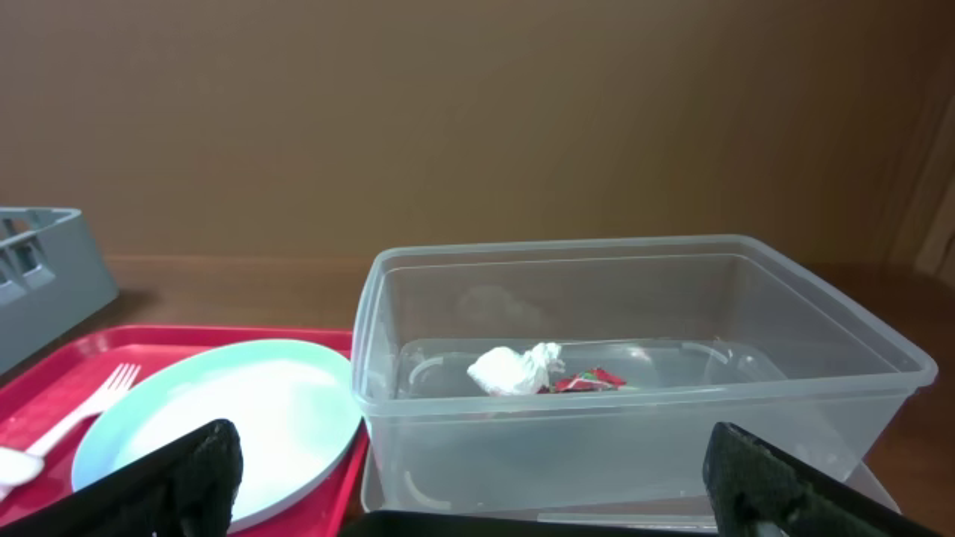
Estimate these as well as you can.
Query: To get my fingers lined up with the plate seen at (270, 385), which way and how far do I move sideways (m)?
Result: left by 0.16 meters
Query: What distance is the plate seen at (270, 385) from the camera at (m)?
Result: about 0.39 meters
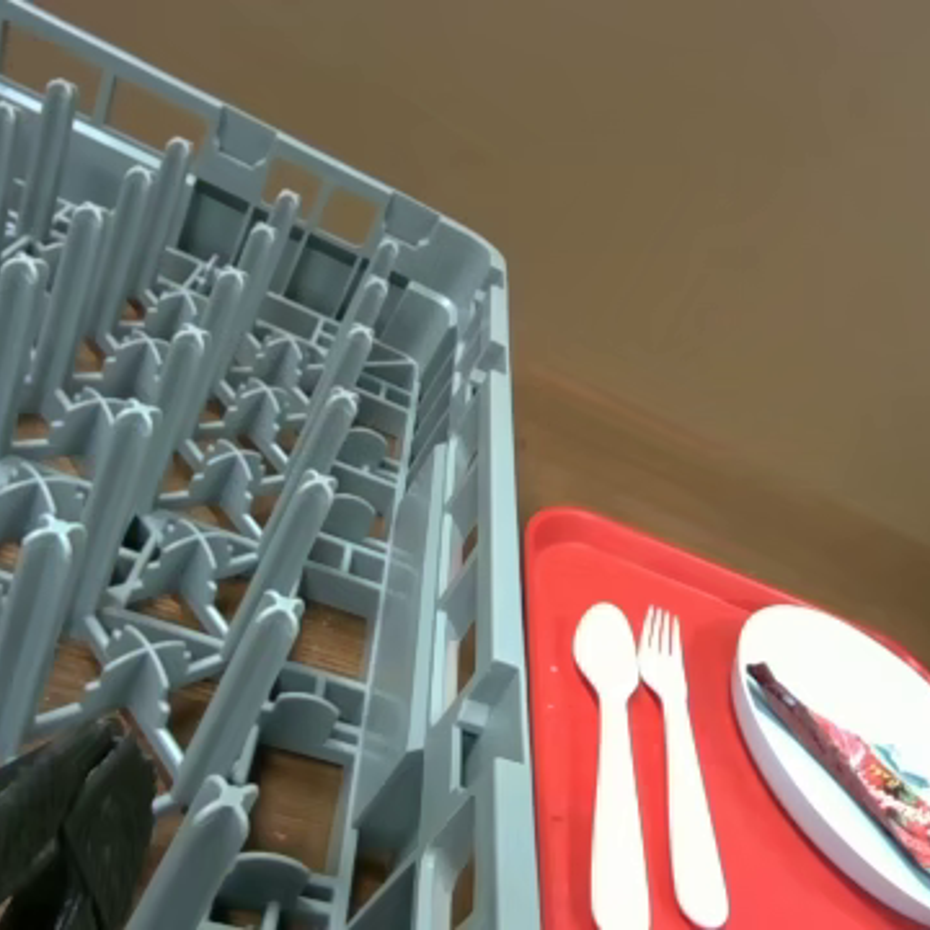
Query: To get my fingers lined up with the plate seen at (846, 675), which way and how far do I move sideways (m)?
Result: right by 0.17 meters
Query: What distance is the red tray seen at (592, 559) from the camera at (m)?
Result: about 0.45 meters
